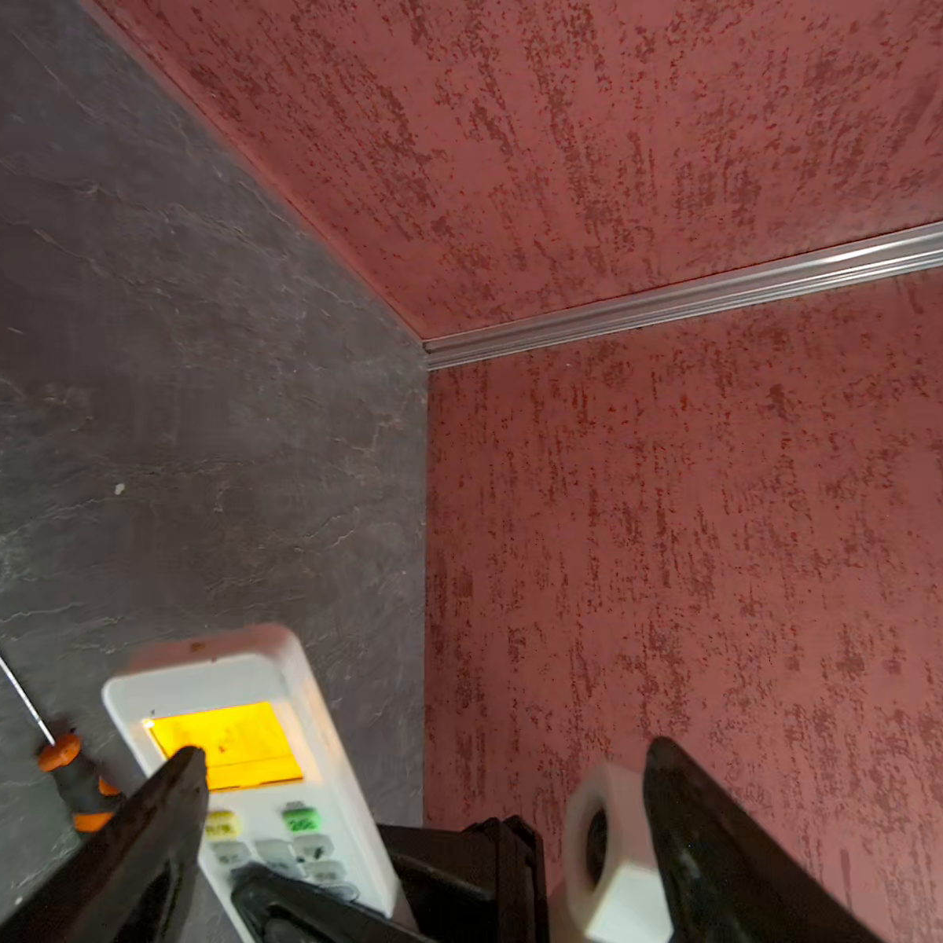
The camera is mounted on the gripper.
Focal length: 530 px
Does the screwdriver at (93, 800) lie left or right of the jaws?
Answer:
left
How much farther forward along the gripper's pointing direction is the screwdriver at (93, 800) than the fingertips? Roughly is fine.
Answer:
about 12 cm
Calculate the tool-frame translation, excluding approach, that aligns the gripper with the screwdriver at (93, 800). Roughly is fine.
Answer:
left: 17 cm, down: 19 cm
